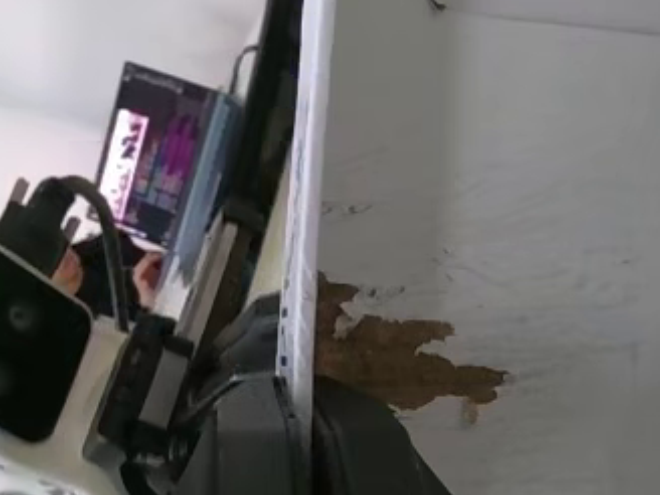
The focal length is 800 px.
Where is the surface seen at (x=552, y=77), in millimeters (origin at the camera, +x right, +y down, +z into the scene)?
(34, -26, 131)

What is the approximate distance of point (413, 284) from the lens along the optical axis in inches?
4.77

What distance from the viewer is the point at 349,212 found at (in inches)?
4.69

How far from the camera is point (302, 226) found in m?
0.102

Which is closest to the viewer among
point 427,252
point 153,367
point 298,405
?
point 298,405

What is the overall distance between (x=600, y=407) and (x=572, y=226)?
2.8 cm

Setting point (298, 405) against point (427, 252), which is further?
point (427, 252)

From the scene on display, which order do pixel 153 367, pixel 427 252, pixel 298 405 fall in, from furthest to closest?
pixel 153 367
pixel 427 252
pixel 298 405

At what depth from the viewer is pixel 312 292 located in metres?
0.094

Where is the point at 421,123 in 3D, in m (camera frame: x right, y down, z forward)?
(0.013, -0.018, 0.124)

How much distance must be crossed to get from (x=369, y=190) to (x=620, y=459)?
0.057m

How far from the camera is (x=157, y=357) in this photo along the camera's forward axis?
190mm

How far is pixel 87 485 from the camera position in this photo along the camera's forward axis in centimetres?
19.6

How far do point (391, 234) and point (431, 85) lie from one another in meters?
0.024

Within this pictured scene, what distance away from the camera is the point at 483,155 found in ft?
0.411

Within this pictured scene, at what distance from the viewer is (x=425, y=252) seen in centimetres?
12.1

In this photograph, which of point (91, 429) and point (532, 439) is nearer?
point (532, 439)

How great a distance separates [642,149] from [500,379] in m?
0.042

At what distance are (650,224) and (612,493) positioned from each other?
0.137 ft

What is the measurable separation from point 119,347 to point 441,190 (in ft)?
0.347

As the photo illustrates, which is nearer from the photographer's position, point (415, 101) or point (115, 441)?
point (415, 101)

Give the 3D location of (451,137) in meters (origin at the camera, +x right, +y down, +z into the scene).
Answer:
(0.018, -0.016, 0.125)

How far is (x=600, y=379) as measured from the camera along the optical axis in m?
0.126
